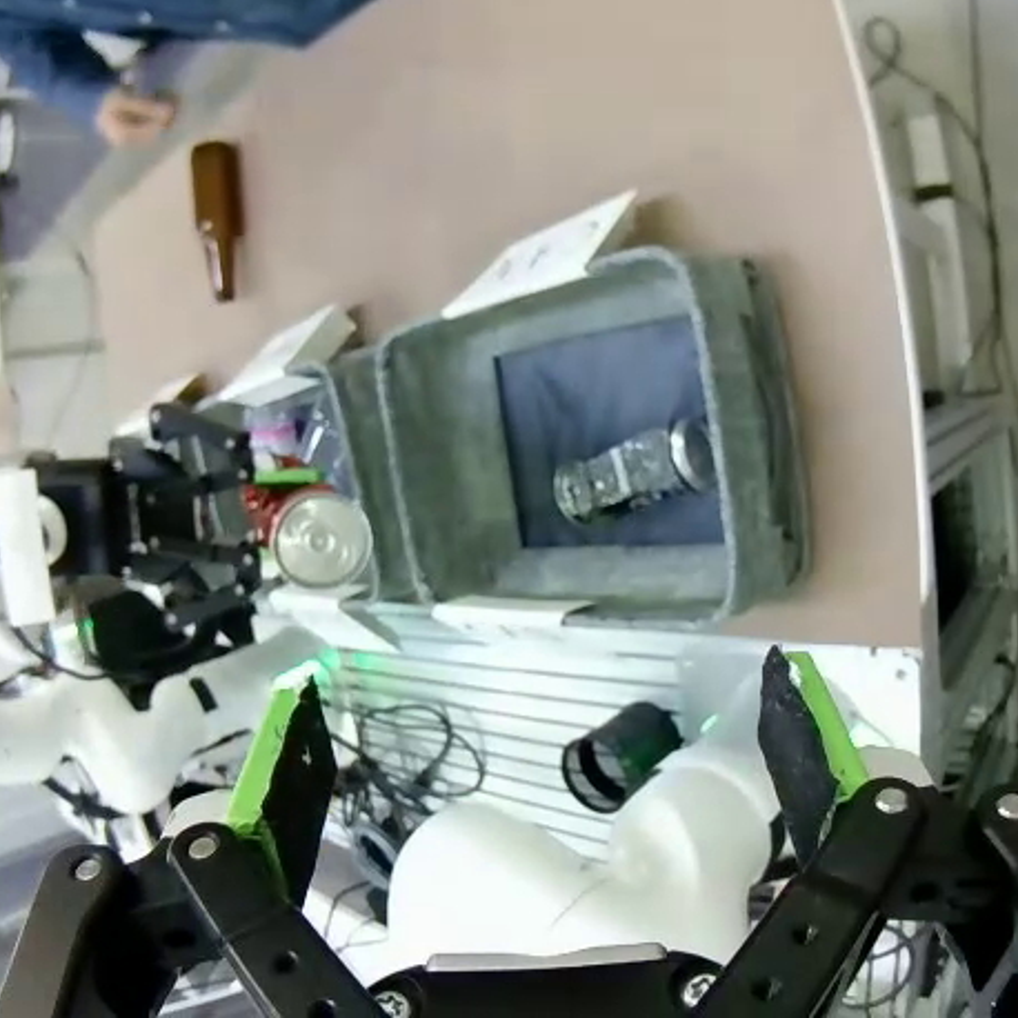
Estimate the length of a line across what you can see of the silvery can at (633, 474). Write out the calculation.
Physical size ≈ 4.7 cm
Edge pixels: (625, 441), (641, 505)
Size in pixels = √((641 - 625)² + (505 - 441)²) = 66 px
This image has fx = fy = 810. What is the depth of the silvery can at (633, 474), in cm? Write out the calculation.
Depth = focal length · physical size / size in pixels = 810 · 4.7 / 66 = 57.7 cm
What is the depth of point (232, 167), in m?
0.864
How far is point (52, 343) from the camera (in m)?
2.872
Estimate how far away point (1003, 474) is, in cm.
108.7
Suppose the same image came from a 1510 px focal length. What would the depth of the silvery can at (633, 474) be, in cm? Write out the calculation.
Depth = focal length · physical size / size in pixels = 1510 · 4.7 / 66 = 107.5 cm
